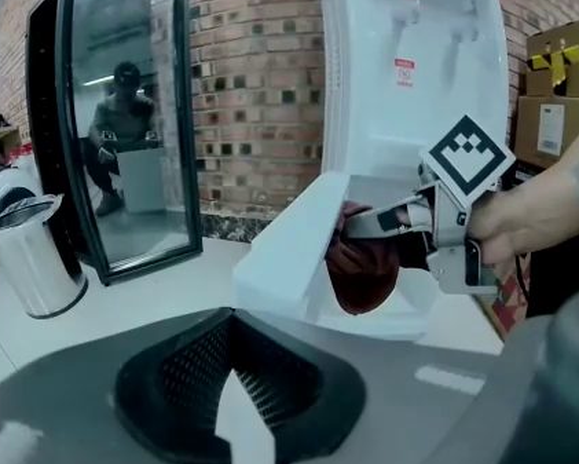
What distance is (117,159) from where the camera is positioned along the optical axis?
41.7 cm

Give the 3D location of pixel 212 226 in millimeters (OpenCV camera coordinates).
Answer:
(-325, -20, 841)

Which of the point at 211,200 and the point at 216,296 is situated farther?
the point at 211,200

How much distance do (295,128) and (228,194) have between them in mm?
357

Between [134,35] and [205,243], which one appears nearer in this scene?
[134,35]

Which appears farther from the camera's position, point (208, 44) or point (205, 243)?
point (205, 243)

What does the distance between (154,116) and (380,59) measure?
57.1 cm

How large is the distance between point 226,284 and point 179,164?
41.8 cm

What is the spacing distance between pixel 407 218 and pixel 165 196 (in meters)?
0.64

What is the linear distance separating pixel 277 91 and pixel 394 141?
0.49 m

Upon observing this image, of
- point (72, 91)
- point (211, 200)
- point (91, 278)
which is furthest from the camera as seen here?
point (211, 200)

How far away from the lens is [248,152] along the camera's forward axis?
703 mm

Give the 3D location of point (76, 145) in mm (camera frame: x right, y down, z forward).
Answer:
(-514, -209, 305)

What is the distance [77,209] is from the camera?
35.6 cm

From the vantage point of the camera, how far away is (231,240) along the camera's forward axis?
86.2 cm

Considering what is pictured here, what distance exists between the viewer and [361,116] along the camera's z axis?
0.28 meters

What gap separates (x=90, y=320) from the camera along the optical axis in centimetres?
39.0

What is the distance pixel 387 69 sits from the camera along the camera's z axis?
26.3 centimetres

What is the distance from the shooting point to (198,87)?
591 mm

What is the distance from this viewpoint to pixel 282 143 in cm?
68.3

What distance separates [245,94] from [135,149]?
0.41m

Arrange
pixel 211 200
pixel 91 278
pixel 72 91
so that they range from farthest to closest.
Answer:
pixel 211 200 → pixel 91 278 → pixel 72 91

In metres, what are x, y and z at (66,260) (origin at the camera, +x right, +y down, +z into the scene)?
(-0.636, 0.112, 0.385)
